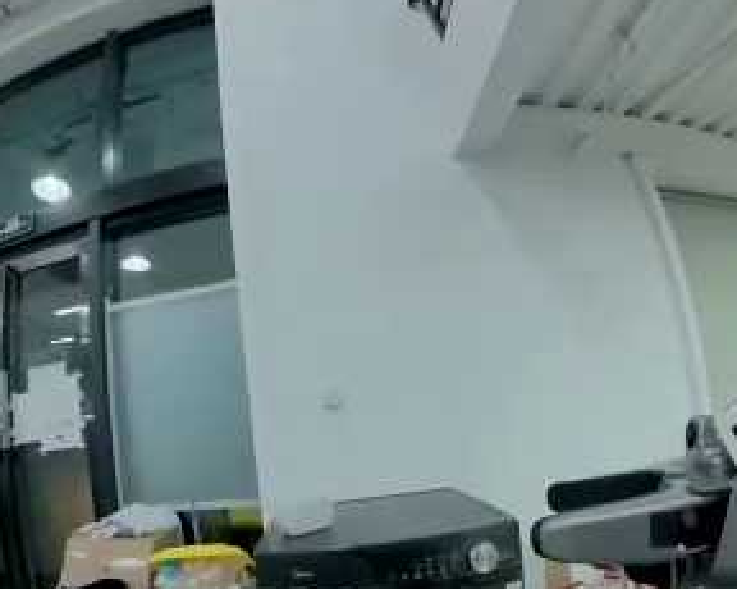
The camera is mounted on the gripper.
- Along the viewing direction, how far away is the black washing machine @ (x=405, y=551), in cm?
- 68.7 cm
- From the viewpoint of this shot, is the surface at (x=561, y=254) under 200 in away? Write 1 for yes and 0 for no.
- 1
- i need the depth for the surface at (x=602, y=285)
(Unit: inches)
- 76.9 in
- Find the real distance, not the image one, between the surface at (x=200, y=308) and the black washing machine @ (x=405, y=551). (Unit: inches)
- 69.5 in
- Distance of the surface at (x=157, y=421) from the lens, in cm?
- 181.2 cm
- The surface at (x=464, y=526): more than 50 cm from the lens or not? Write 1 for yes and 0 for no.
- 1
